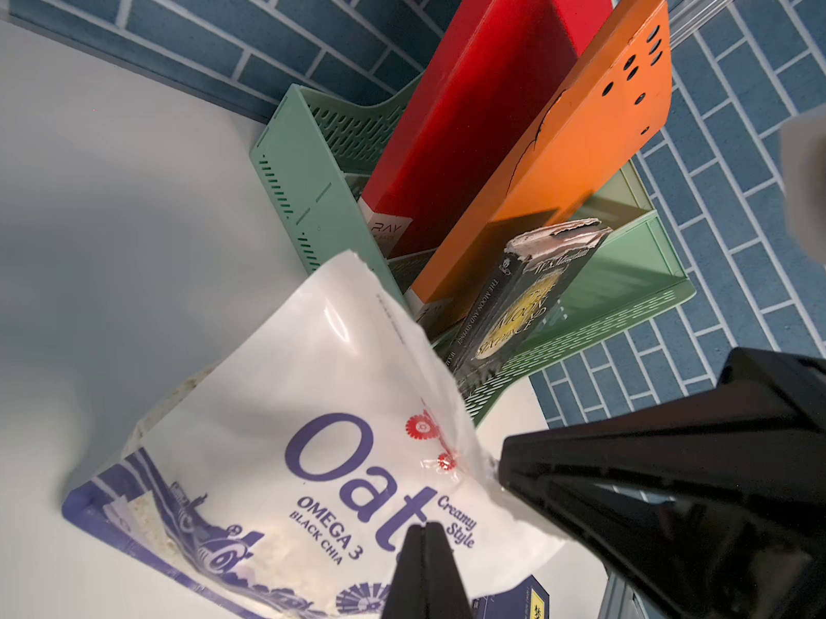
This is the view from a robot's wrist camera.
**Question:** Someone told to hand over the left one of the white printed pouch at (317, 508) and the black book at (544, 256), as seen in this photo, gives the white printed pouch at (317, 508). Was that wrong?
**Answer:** no

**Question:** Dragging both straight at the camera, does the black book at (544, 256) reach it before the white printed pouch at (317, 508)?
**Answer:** no

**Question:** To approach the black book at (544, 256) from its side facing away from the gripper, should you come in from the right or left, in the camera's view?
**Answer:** right

